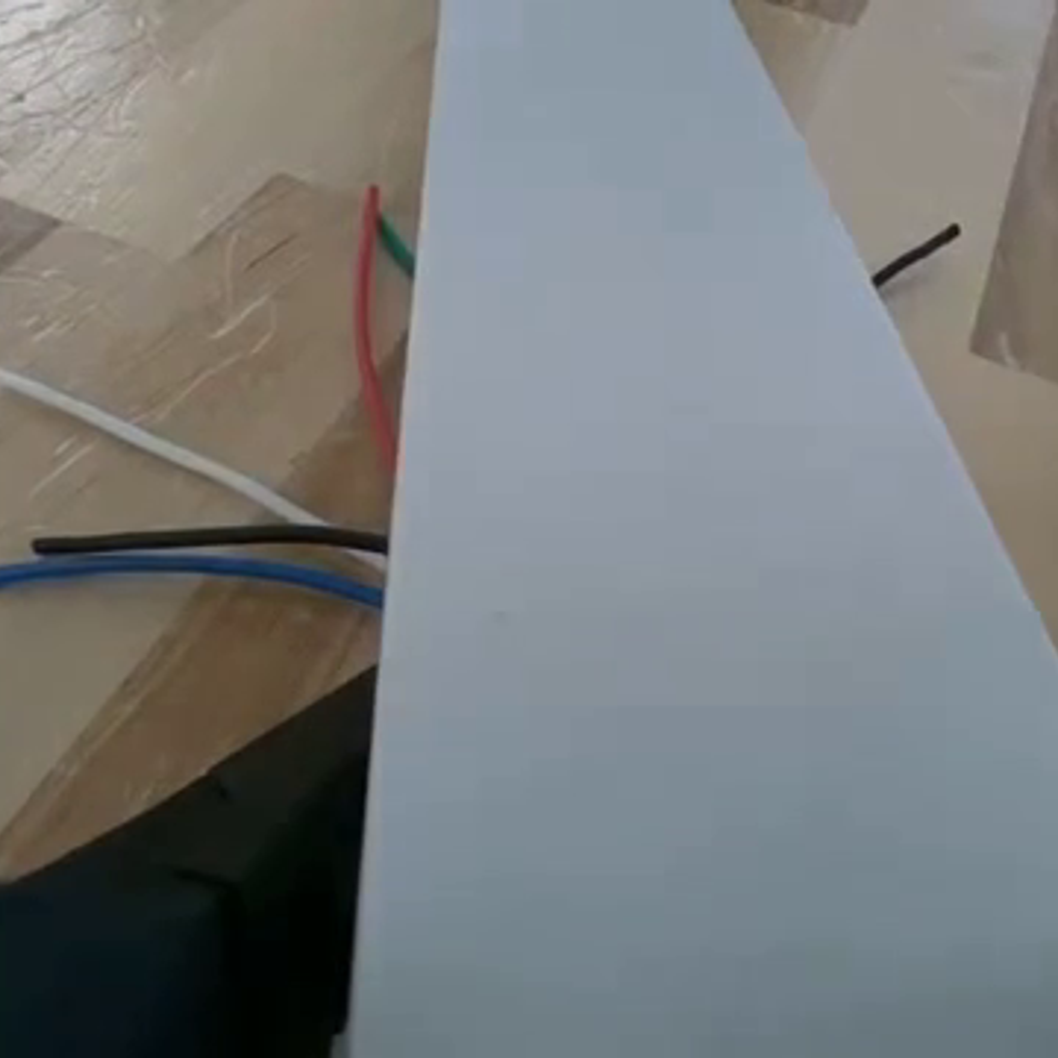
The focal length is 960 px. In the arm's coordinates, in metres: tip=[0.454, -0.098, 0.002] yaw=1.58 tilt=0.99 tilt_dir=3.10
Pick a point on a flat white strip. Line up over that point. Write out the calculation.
Flat white strip: at (692, 589)
Where the gripper would land: (666, 698)
Offset right in the image: about -0.003 m
Offset up in the image: about -0.007 m (measured parallel to the ground, though from here the point appears above the landing spot)
Image right, in the arm's axes = (cos(yaw), sin(yaw)) = (cos(1.58), sin(1.58)) = (-0.009, 1.000)
Image up, in the arm's axes = (-sin(yaw), cos(yaw)) = (-1.000, -0.009)
Move = offset right * image right + offset up * image up = -0.003 * (-0.009, 1.000) + (-0.007) * (-1.000, -0.009) = (0.007, -0.003) m
Target = tip + move = (0.454, -0.098) + (0.007, -0.003) = (0.461, -0.101) m
Length of the move = sqrt(0.007^2 + (-0.003)^2) = 0.008 m
Already lined up (within 0.02 m)? 0.008 < 0.02, so yes
